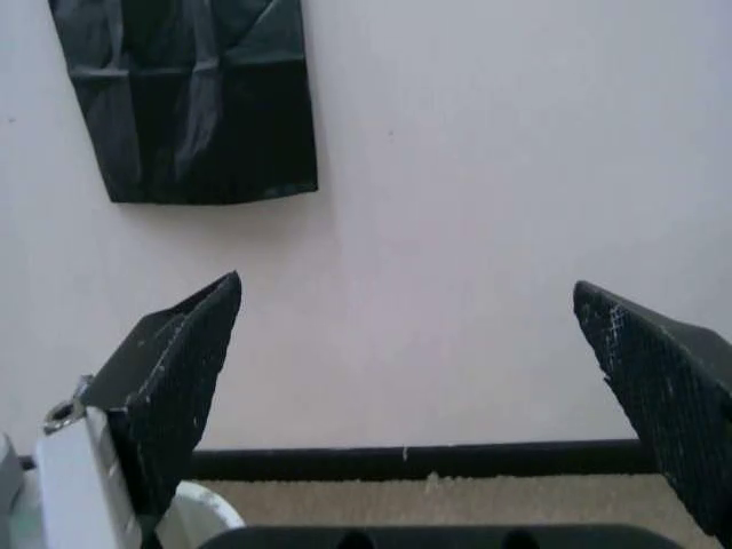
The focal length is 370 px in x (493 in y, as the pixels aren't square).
1. i need the depth for the surface at 140,117
Report lengths in cm. Return JSON.
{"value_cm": 44.7}
2. How far into the scene is the surface at 596,324, counting from the camera? Report lengths in cm. Return JSON.
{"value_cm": 10.5}
3. Seen from the camera, which is farther off, the surface at 511,466 or the surface at 193,344? Return JSON.
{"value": "surface at 511,466"}
4. I need the actual distance from the surface at 193,344 to the surface at 511,466, not the on-screen one. Report lengths in cm. Return JSON.
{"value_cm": 65.5}
5. Please tell me the depth of the surface at 727,370 as seen from the camera. Report lengths in cm. Return JSON.
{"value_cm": 7.3}
6. How far is the surface at 542,276 away from the surface at 638,262? Report lengths in cm. Return JSON.
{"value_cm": 12.5}
7. Estimate depth: the surface at 638,262. Report lengths in cm. Return JSON.
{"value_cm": 49.5}
8. Please tell me the depth of the surface at 542,276 as seen from the camera. Report lengths in cm. Return JSON.
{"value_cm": 51.2}
